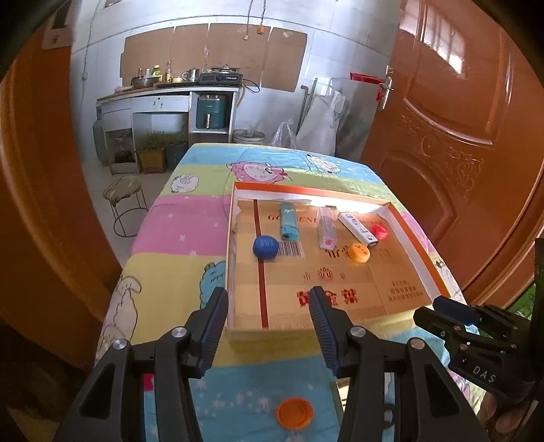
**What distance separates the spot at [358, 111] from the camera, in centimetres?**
Depth: 128.8 centimetres.

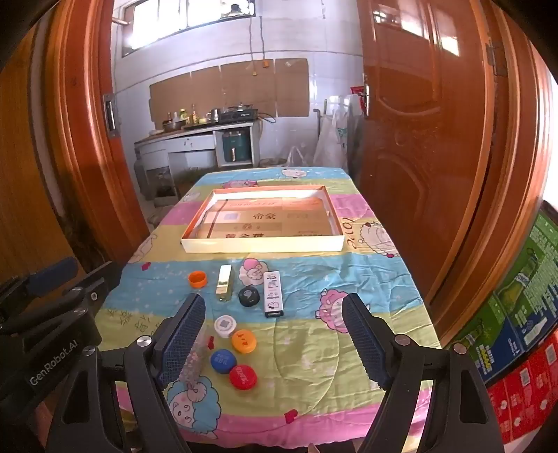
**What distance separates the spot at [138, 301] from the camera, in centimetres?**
Depth: 28.4 centimetres.

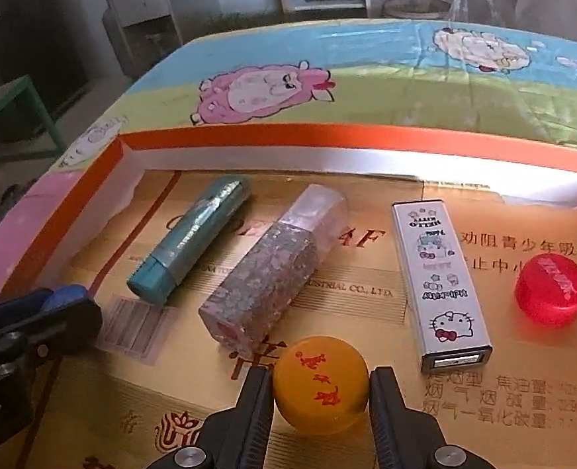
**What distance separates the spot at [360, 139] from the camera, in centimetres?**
Depth: 19.4 centimetres.

